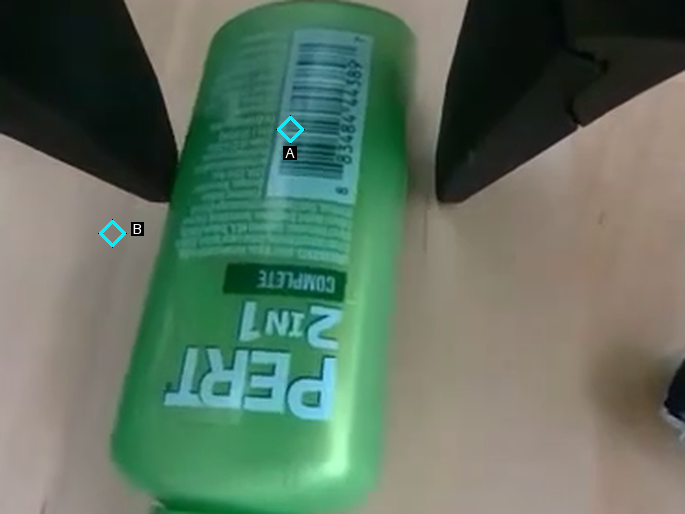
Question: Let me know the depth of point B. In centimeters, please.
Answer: About 11.1 cm

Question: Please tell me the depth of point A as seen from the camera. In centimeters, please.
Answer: About 8.5 cm

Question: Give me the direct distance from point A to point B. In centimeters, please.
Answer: About 4.5 cm

